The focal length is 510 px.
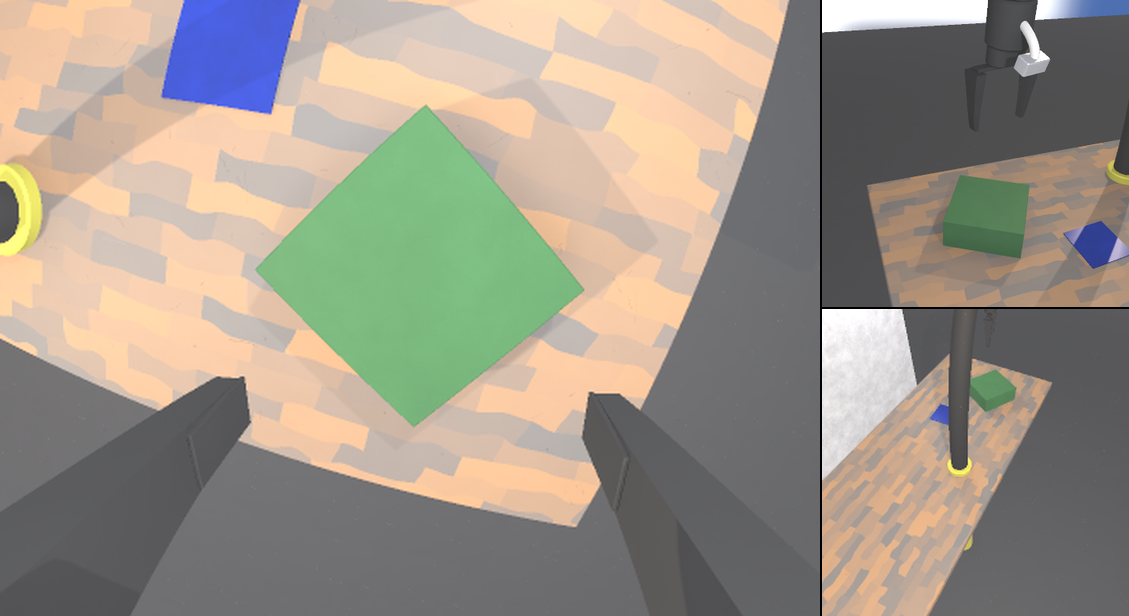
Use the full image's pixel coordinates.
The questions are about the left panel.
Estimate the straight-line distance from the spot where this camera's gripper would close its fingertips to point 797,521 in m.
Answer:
2.077

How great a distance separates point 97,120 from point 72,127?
0.107ft

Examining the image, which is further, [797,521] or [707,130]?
[797,521]

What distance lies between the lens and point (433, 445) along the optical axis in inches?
17.53

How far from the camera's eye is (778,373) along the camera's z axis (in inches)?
48.16

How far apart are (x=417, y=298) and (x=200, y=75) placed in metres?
0.251

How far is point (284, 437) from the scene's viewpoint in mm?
454

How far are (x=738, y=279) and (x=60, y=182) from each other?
1422 mm

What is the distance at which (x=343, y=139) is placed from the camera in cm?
36.8

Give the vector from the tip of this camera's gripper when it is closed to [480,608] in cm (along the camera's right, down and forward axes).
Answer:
(22.9, 103.4, 143.3)

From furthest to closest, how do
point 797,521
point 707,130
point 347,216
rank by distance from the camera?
1. point 797,521
2. point 707,130
3. point 347,216

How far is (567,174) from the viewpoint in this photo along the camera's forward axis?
36.4 cm

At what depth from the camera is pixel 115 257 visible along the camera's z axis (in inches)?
16.17

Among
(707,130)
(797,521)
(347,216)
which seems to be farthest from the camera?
(797,521)

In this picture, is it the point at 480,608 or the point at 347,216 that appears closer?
the point at 347,216

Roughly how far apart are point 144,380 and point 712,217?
1.760ft

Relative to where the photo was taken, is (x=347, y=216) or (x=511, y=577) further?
(x=511, y=577)

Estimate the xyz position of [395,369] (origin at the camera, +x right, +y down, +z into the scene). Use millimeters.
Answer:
(-10, 42, 349)

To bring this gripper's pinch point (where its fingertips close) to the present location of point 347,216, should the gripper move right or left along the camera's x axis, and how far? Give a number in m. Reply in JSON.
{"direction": "left", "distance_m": 0.041}

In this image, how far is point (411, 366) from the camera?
0.348m

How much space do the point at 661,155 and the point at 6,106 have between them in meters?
0.614

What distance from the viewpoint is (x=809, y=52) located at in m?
0.933

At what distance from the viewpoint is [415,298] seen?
0.332m

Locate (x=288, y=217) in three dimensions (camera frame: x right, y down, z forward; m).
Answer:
(-0.097, -0.070, 0.390)

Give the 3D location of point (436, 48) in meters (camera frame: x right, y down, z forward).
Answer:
(0.016, -0.192, 0.342)

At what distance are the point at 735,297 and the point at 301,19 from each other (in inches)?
50.24

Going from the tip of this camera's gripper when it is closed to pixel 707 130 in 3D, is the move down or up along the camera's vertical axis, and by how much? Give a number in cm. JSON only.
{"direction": "up", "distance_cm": 17.2}
